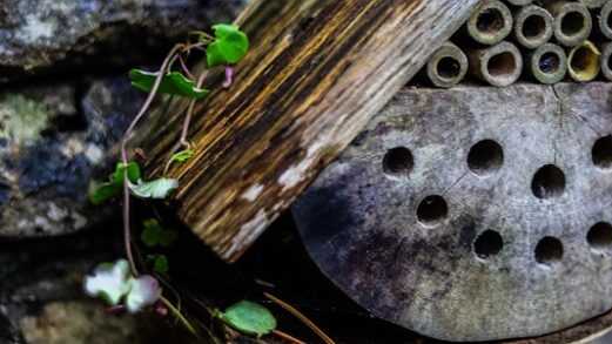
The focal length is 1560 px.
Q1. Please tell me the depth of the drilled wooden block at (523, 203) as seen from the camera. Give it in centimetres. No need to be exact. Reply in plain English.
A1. In this image, the depth of the drilled wooden block at (523, 203) is roughly 54 centimetres.

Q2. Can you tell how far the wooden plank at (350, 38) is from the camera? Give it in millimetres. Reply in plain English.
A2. Measured from the camera, the wooden plank at (350, 38) is 511 millimetres away.

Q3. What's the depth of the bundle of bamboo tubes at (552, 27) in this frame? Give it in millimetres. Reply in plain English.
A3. The distance from the camera to the bundle of bamboo tubes at (552, 27) is 531 millimetres.

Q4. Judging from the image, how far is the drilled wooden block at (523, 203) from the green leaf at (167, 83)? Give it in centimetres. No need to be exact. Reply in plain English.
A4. The estimated distance from the green leaf at (167, 83) to the drilled wooden block at (523, 203) is 13 centimetres.

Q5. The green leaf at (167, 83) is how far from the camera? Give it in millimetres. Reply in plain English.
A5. From the viewpoint of this photo, the green leaf at (167, 83) is 542 millimetres away.

